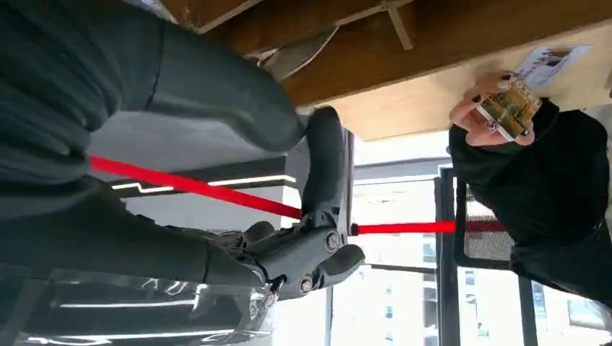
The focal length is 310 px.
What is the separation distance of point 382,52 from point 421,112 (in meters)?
0.387

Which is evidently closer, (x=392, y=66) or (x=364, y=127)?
(x=392, y=66)

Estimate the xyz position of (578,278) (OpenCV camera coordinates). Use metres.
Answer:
(0.519, 0.198, 0.590)

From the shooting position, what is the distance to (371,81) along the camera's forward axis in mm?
159

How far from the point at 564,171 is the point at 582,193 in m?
0.045

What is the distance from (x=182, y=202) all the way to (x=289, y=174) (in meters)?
1.814

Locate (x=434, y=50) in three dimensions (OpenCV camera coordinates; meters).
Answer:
(0.059, -0.058, 0.143)

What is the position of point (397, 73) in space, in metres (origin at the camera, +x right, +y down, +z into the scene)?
(0.044, -0.049, 0.151)

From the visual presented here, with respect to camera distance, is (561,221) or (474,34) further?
(561,221)

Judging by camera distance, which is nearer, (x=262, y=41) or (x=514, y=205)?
(x=262, y=41)

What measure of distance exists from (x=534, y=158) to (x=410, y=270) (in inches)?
127.25

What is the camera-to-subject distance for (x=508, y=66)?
37.0cm

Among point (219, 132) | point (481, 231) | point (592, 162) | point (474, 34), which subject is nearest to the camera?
point (474, 34)

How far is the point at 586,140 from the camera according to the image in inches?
21.40

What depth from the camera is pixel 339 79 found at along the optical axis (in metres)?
0.171

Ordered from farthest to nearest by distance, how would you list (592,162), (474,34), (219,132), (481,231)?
(219,132) → (481,231) → (592,162) → (474,34)

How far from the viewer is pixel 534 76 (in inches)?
15.18

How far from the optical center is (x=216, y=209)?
392.5 centimetres

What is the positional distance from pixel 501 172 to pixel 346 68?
533 mm

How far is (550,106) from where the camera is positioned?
429 mm

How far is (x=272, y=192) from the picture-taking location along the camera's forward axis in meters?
3.489

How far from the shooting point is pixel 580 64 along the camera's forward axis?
361mm

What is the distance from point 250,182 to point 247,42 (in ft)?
11.761
